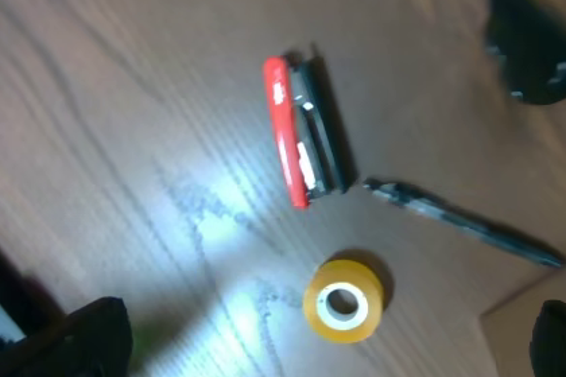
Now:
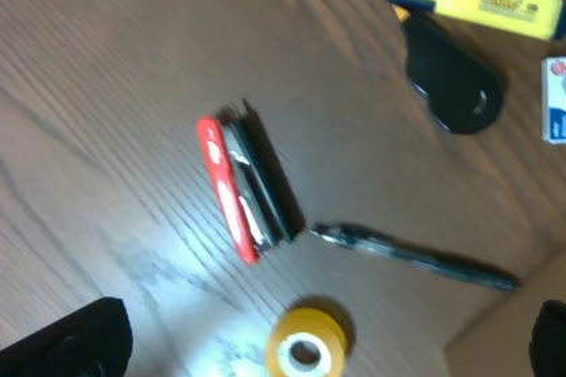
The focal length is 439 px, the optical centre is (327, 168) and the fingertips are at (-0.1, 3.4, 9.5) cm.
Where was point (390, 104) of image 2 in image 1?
[461, 65]
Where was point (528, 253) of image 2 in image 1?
out of view
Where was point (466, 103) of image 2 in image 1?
[542, 73]
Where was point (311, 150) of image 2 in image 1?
[375, 103]
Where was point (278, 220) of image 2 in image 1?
[333, 169]
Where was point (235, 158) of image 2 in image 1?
[298, 103]
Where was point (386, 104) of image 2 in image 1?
[457, 65]
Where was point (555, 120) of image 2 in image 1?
out of view
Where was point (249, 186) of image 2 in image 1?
[310, 132]
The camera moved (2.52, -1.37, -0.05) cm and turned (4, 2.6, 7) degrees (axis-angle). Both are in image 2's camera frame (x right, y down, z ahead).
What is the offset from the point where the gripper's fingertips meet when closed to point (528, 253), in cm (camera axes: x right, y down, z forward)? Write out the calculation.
In image 1: out of view, so can't triangulate
Estimated depth ≈ 29.5 cm
Right of the camera = (x - centre x) × depth / focal length = (528 - 327) × 29.5 / 439 = 13.5 cm
Down from the camera = (y - centre y) × depth / focal length = (253 - 168) × 29.5 / 439 = 5.7 cm
From the fingertips = (right, down, depth) - fingertips = (13.5, 5.7, 29.5) - (-0.1, 3.4, 9.5) = (13.6, 2.3, 20.0) cm
Would closing now pinch that exact spot? no
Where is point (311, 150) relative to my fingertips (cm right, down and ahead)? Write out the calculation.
In image 1: (375, 103)
Lens distortion: small
With the camera's turn undone = (375, 103) rotated by (-4, -2.6, -7) degrees = (348, 130)
Shift in x = 348 - 311 = 37 px
Pixels from centre = 348 - 327 = 21 px
Depth = (focal length × move right - pixels from centre × move ahead) / shift = (439 × 2.52 - 21 × (-0.05)) / 37 = (1106.28 - (-1.05)) / 37 = 1107.33 / 37 = 29.9 cm
Right of the camera = (x - centre x) × depth / focal length = (311 - 327) × 29.9 / 439 = -1.1 cm
Down from the camera = (y - centre y) × depth / focal length = (150 - 168) × 29.9 / 439 = -1.2 cm
From the fingertips = (right, down, depth) - fingertips = (-1.1, -1.2, 29.9) - (-0.1, 3.4, 9.5) = (-1.0, -4.6, 20.4) cm
Would closing now pinch that exact spot? no
